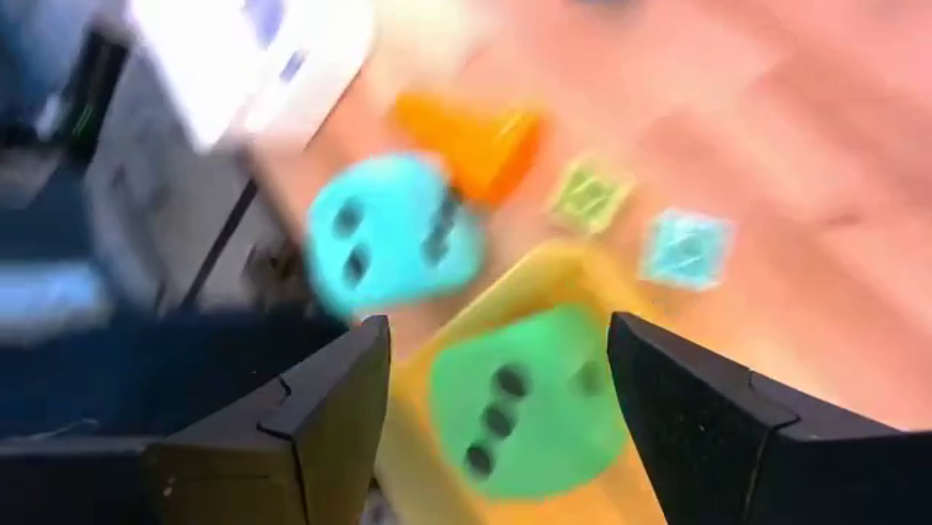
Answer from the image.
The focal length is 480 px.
(1) would sliding the yellow tray located at (564, 274) to the right take it further from the gripper? (yes/no)
Solution: Yes.
(2) Does the straight-line distance between the gripper's fingertips and the green die located at (526, 414) exceed 2.4 inches? (yes/no)
Solution: Yes.
(3) Tell me if the green die located at (526, 414) is up or down from the yellow tray located at (564, 274) in this photo.
Solution: Down.
